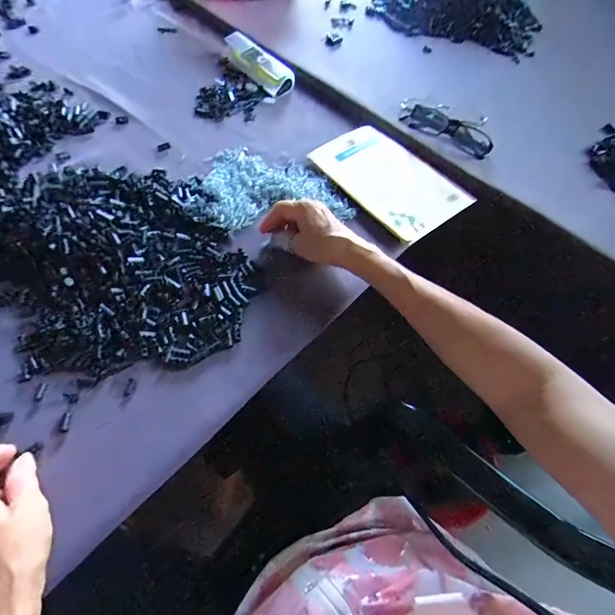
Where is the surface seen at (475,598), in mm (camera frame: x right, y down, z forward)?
(116, 200, 246)

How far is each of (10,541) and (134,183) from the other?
1.274 feet

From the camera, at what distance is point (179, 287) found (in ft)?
1.32

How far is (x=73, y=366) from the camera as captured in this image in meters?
0.35

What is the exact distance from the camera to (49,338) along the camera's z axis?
14.39 inches

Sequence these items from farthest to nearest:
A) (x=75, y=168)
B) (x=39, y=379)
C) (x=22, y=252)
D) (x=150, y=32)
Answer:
(x=150, y=32) → (x=75, y=168) → (x=22, y=252) → (x=39, y=379)

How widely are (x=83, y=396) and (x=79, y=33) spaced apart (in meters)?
0.73

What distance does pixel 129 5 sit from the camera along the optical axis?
742mm

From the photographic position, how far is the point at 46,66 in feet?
2.03

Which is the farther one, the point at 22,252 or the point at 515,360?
the point at 22,252

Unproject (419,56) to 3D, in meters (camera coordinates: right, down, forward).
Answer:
(0.224, -0.500, 0.712)

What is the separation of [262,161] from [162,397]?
35.6 centimetres

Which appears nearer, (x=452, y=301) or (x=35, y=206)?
(x=452, y=301)

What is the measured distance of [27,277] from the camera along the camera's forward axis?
396 mm

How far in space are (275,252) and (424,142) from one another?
0.32 m

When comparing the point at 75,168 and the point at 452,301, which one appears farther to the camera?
the point at 75,168

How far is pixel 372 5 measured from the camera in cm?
78.3

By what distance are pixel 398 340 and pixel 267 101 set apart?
0.46m

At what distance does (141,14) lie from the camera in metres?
0.72

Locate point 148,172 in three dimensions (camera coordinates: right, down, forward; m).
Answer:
(-0.222, -0.188, 0.497)

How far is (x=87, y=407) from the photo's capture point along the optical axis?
340 millimetres

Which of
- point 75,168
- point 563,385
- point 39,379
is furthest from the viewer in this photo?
point 75,168

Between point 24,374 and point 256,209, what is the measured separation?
1.037 ft
